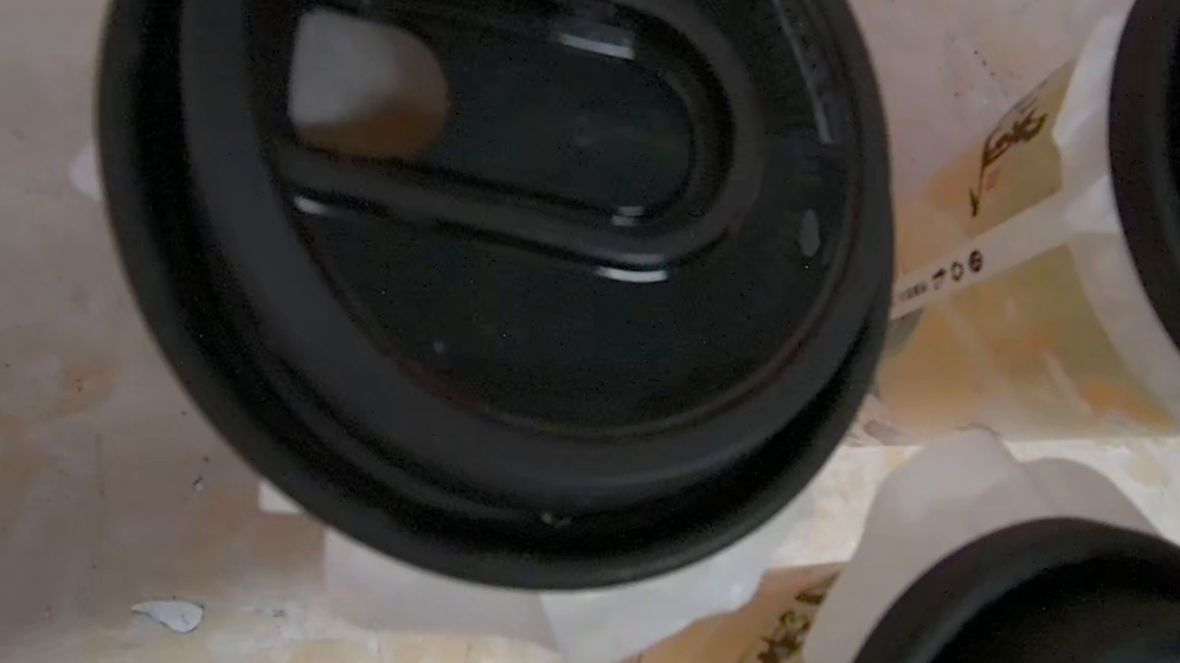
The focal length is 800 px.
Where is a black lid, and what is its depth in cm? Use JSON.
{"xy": [531, 342], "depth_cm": 7.5}
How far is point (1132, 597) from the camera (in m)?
0.11
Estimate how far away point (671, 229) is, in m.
0.08
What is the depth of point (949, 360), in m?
0.19
